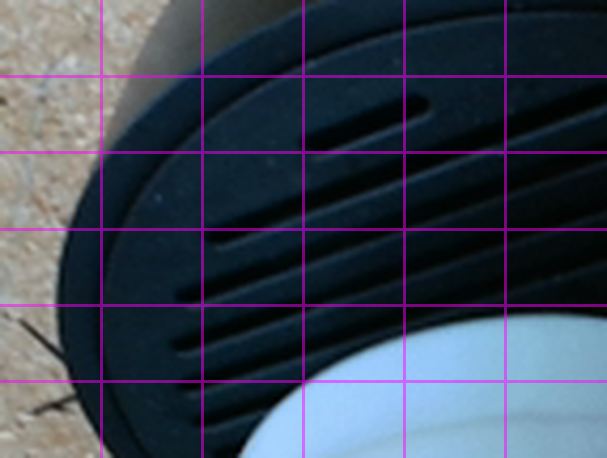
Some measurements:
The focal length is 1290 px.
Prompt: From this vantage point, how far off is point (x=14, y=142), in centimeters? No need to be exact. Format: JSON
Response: {"answer_cm": 18}

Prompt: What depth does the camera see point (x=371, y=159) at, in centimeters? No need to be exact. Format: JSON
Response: {"answer_cm": 13}

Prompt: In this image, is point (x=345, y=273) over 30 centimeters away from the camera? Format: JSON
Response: {"answer": false}

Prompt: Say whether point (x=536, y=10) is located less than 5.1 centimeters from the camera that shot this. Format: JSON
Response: {"answer": false}

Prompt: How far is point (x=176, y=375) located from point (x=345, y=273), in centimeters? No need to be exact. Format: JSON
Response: {"answer_cm": 3}

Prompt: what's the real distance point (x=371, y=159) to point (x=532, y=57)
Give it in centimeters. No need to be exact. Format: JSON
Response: {"answer_cm": 2}

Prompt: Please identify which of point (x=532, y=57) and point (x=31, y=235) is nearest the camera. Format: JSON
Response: {"answer": "point (x=532, y=57)"}

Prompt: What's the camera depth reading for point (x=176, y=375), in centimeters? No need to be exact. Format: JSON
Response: {"answer_cm": 16}

